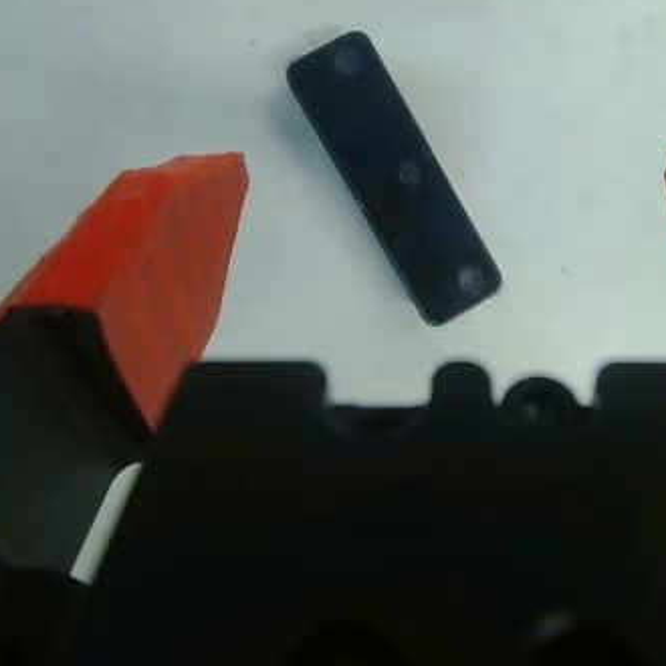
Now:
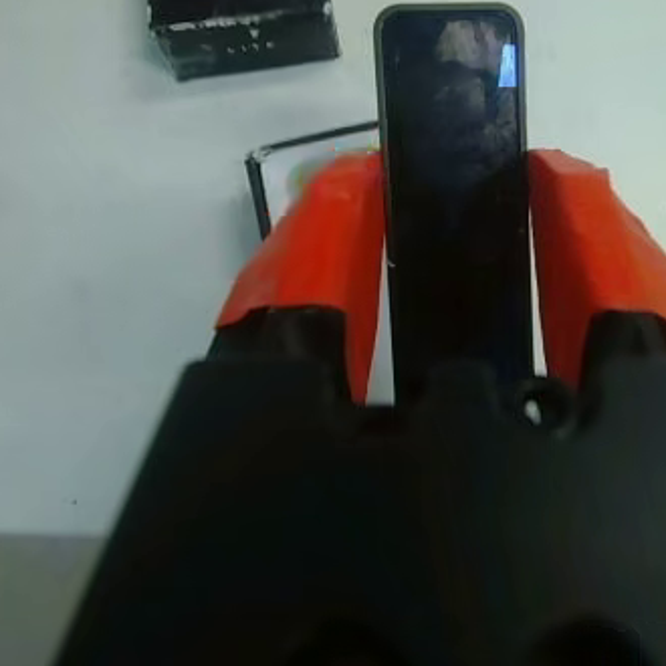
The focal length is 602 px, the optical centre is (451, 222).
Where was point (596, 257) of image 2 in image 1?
on the gripper
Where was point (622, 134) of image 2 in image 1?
out of view
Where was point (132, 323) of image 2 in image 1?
out of view
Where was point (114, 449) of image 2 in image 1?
out of view
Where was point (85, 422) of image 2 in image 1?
out of view
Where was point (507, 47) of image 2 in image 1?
out of view
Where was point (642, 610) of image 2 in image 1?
on the gripper
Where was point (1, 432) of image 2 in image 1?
out of view
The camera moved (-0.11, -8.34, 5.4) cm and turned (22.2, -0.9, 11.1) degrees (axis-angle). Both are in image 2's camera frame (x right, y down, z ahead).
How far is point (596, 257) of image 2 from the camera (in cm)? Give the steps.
In image 1: it moves with the camera, so can't triangulate
Depth ~ 8.3 cm
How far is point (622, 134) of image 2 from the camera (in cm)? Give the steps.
In image 1: out of view, so can't triangulate
Depth ~ 19.8 cm
